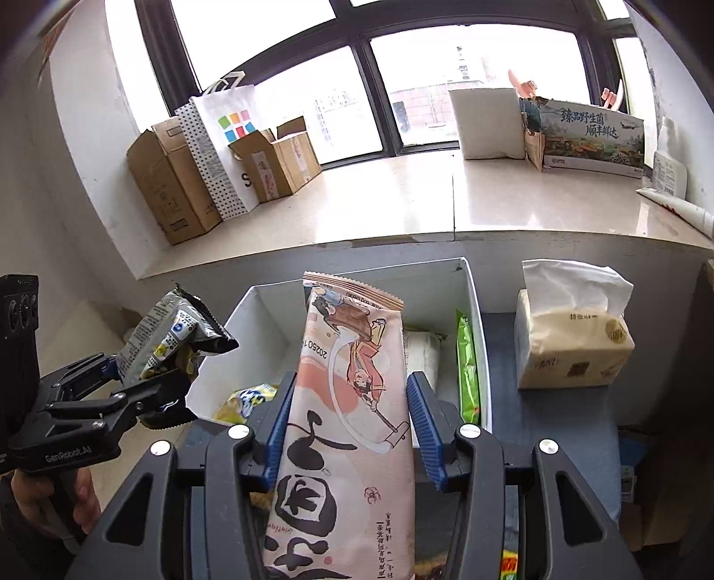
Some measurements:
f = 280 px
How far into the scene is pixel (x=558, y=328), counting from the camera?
8.6 inches
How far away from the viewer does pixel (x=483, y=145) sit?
19.8 inches
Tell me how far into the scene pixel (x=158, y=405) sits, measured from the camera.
4.9 inches
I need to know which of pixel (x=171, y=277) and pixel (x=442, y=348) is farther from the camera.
pixel (x=171, y=277)
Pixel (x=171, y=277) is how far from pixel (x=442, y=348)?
25.7 inches
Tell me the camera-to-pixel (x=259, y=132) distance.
22.4 inches
